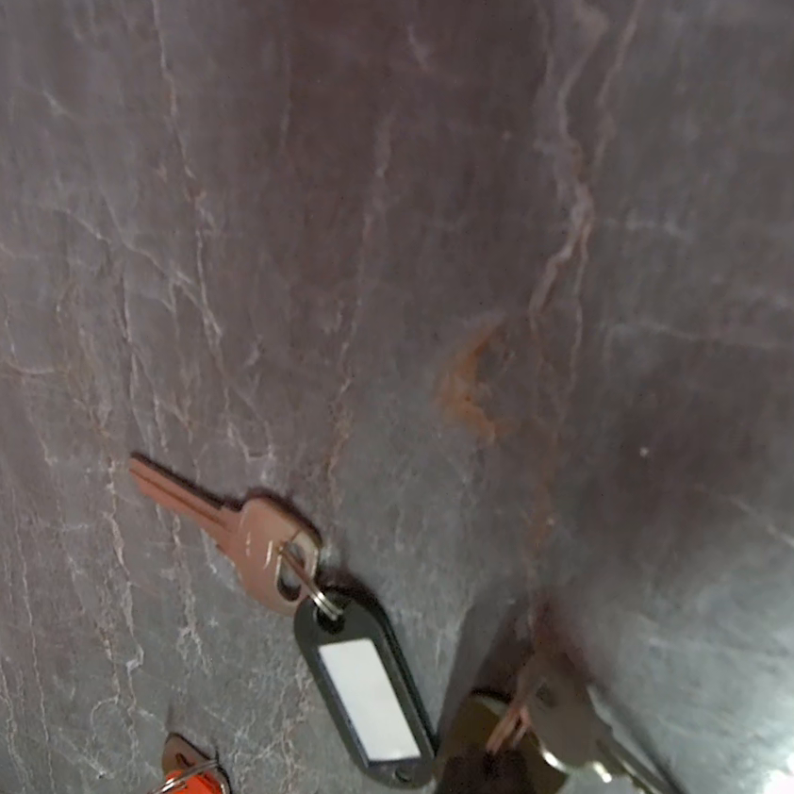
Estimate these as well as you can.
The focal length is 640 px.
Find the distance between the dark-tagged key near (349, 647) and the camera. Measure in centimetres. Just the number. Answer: 13.2
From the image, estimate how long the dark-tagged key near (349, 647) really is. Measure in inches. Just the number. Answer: 1.9
